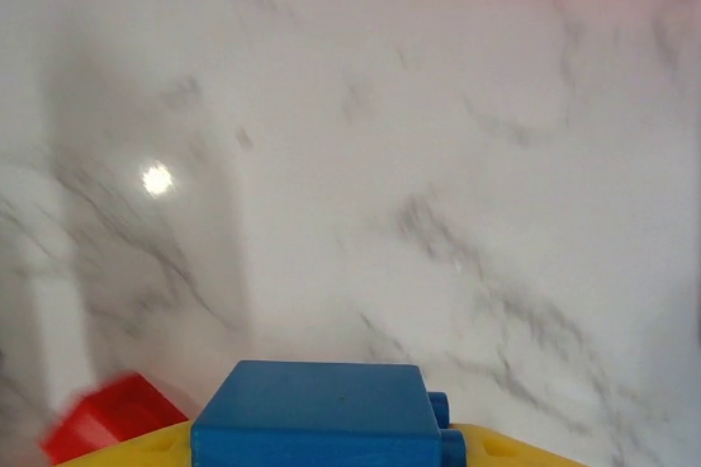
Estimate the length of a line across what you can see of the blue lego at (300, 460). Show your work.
True size ~ 3.9 cm
Endpoints: (192, 460), (441, 460)
Size in pixels = 441 - 192 = 249 px
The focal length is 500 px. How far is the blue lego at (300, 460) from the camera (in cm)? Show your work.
Depth = focal length * true size / size in pixels = 500 * 3.9 / 249 = 7.8 cm
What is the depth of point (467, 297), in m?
0.151
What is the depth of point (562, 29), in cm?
14.7
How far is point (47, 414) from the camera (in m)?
0.170
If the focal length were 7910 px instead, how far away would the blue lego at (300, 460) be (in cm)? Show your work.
Depth = focal length * true size / size in pixels = 7910 * 3.9 / 249 = 123.9 cm
